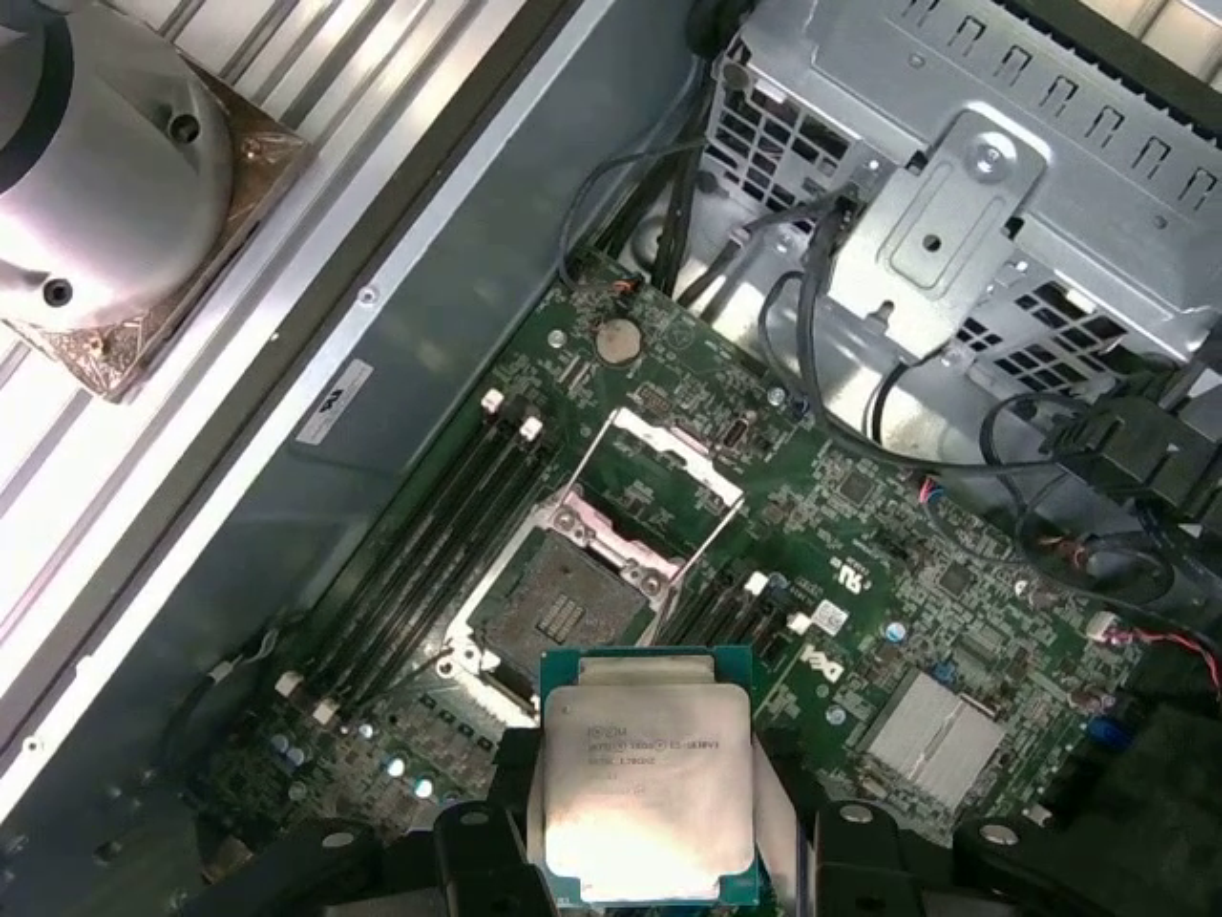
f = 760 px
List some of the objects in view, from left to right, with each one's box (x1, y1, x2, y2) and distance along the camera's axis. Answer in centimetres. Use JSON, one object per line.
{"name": "green motherboard", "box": [195, 254, 1138, 846], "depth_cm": 33.5}
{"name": "black memory slot", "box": [309, 424, 506, 678], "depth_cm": 33.2}
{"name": "black memory slot", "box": [336, 441, 525, 695], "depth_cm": 33.3}
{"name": "black memory slot", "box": [351, 453, 540, 701], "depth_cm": 33.3}
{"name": "metal CPU socket", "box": [542, 678, 754, 904], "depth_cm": 15.1}
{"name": "black cable", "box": [651, 65, 714, 296], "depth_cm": 35.1}
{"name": "black cable", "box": [676, 195, 836, 308], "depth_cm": 31.3}
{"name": "black cable", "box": [796, 218, 1058, 478], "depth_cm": 26.8}
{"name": "black cable", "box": [867, 361, 913, 447], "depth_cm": 34.0}
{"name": "black cable", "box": [978, 392, 1086, 516], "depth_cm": 32.1}
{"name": "black cable", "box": [1014, 474, 1222, 659], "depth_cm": 32.3}
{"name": "black cable", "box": [1134, 501, 1222, 596], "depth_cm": 26.0}

